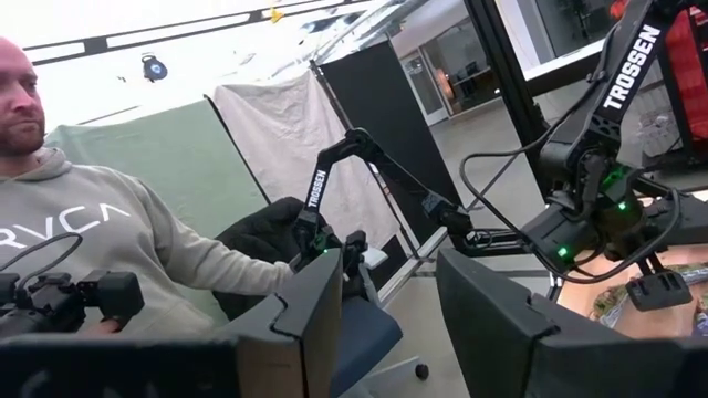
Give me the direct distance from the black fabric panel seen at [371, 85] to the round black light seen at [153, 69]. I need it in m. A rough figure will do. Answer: 1.59 m
